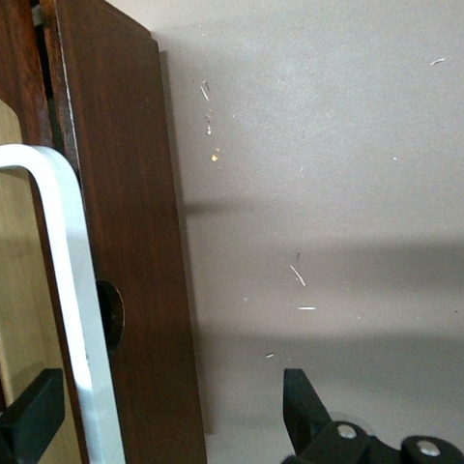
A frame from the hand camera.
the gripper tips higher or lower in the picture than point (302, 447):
higher
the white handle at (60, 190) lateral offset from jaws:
left: 3.5 centimetres
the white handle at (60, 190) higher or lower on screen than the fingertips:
higher
